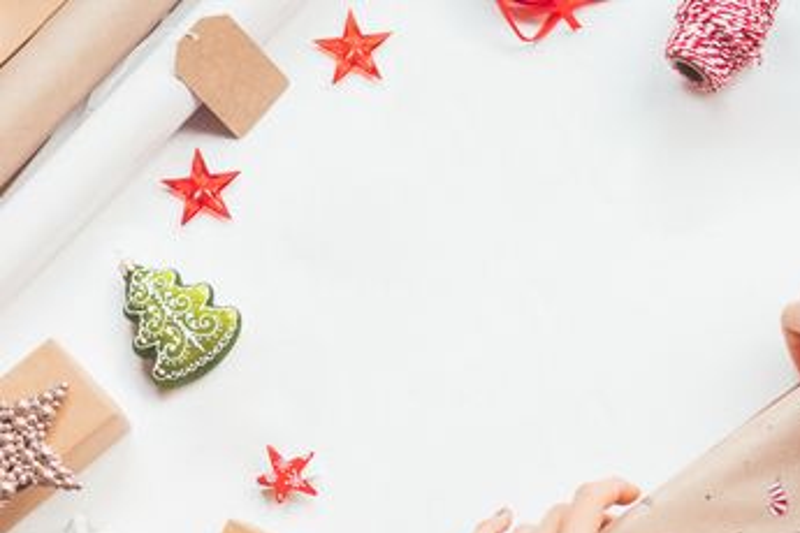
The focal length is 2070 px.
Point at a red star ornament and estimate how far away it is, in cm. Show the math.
Location: (202, 191)
Endpoints: (177, 195), (240, 172)
Size in pixels = sqrt((240 - 177)**2 + (195 - 172)**2) = 67 px
Physical size ~ 4.3 cm
Distance = focal length * physical size / size in pixels = 2070 * 4.3 / 67 = 132.9 cm
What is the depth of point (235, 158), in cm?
134.4
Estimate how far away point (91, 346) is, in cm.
132.3
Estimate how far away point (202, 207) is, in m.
1.335
